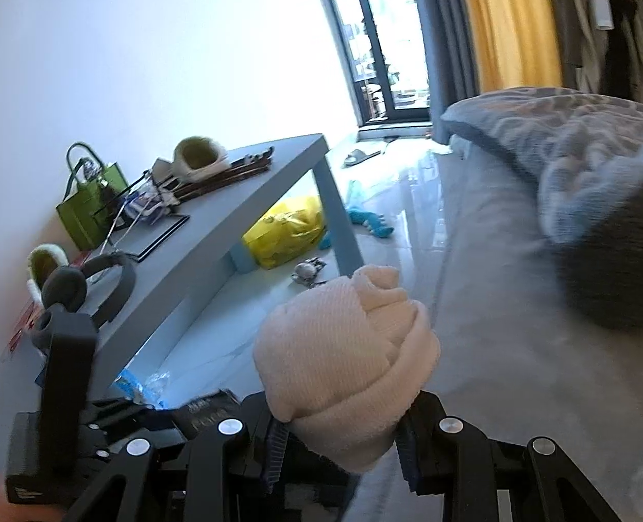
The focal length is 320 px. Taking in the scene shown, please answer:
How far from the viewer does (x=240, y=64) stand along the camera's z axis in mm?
1122

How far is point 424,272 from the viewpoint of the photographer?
0.896m

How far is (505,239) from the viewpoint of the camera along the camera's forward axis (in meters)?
0.280

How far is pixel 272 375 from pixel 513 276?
9.44 inches

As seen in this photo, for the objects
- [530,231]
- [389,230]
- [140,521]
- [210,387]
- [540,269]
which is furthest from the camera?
[389,230]

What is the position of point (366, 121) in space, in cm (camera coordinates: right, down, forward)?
(31.4, -102.5, 213.7)

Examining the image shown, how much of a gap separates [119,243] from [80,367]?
522mm

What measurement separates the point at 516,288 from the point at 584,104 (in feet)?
2.119

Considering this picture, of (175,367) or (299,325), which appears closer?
(299,325)

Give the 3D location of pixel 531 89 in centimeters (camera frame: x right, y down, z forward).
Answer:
(51.1, -44.3, 57.5)

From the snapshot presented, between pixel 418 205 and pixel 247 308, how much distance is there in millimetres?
752

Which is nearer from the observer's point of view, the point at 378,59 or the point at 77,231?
the point at 77,231

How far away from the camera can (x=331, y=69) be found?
5.766ft

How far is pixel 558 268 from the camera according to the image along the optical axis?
0.583 ft

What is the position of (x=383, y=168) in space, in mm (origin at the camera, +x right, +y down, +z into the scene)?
(316, -484, 1579)

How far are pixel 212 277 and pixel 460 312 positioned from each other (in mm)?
1010

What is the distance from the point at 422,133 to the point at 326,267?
1.344 meters

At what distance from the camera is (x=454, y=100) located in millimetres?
1476

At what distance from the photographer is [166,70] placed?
83.2 cm

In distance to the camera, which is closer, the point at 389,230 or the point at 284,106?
the point at 389,230

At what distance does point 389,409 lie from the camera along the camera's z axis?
0.072 metres

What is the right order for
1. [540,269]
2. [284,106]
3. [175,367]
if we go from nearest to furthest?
[540,269] < [175,367] < [284,106]

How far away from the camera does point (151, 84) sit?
2.615ft
